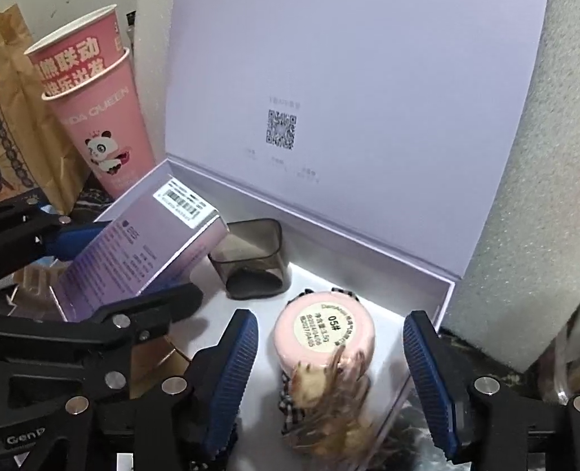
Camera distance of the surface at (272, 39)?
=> In camera coordinates, the surface at (272, 39) has a depth of 16.0 centimetres.
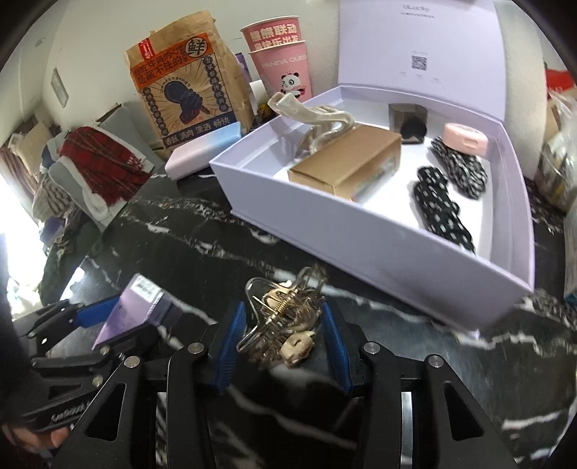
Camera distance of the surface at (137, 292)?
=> In camera coordinates, the surface at (137, 292) has a depth of 15.3 centimetres.
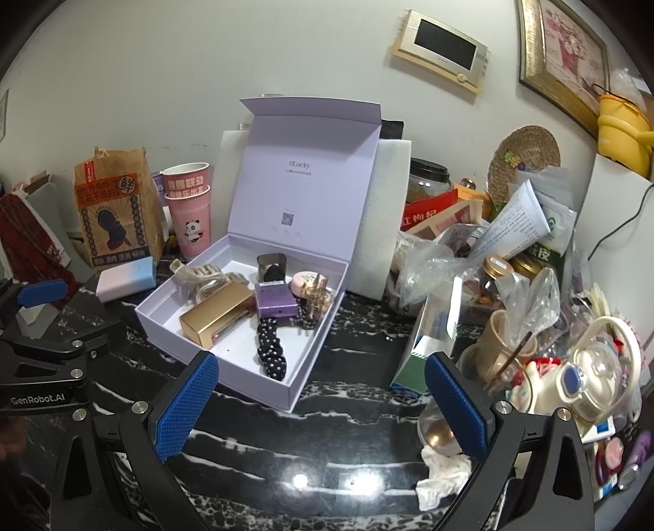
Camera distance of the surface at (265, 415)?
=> In camera coordinates, the surface at (265, 415) has a depth of 23.6 centimetres.
